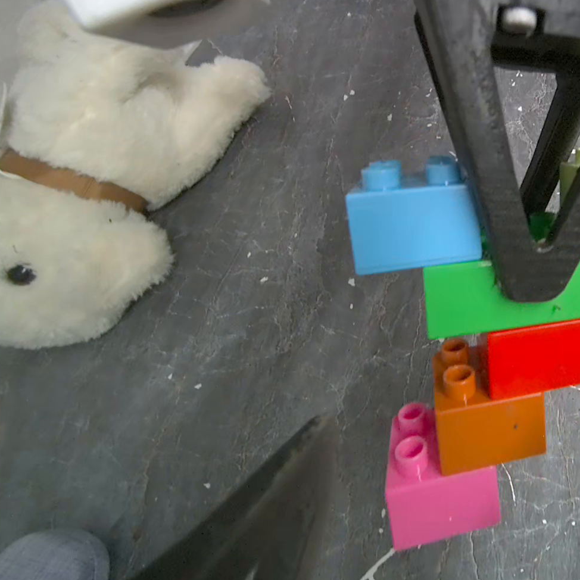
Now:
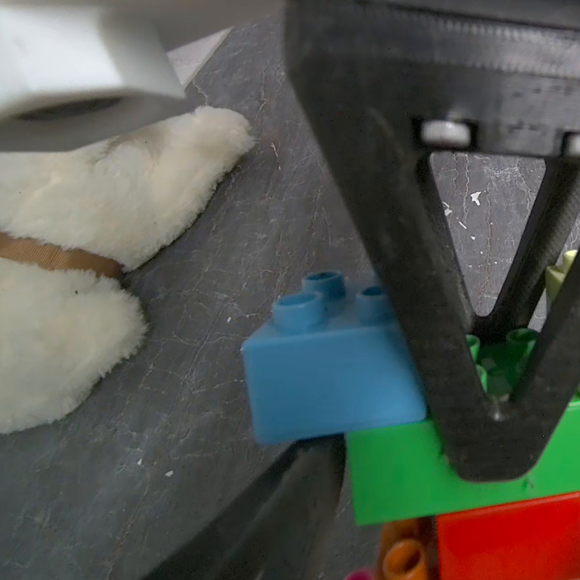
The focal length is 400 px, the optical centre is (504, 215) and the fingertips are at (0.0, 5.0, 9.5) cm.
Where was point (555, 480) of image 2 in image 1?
[575, 308]
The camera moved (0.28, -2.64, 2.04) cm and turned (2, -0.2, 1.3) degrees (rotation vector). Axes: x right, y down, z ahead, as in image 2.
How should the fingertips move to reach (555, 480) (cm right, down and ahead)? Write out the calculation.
Match in image 1: (575, 308)
Lens distortion: small
Without the rotation = (575, 308) rotated by (-2, 0.2, -1.3) degrees = (579, 321)
Shift in y = 321 − 480 = -159 px
Pixels from centre = 321 − 215 = 106 px
Depth = (focal length × move down − pixels from centre × move ahead) ÷ shift = (400 × (-2.64) − 106 × 2.04) ÷ (-159) = (-1056 − 216.24) ÷ (-159) = -1272.24 ÷ (-159) = 8.0 cm
Right of the camera ≈ 1.0 cm
Down from the camera ≈ 5.0 cm
From the fingertips = (right, down, depth) − fingertips = (1.0, 5.0, 8.0) − (0.0, 5.0, 9.5) = (1.0, 0.0, -1.5) cm
Is that point where the fingertips would close? yes
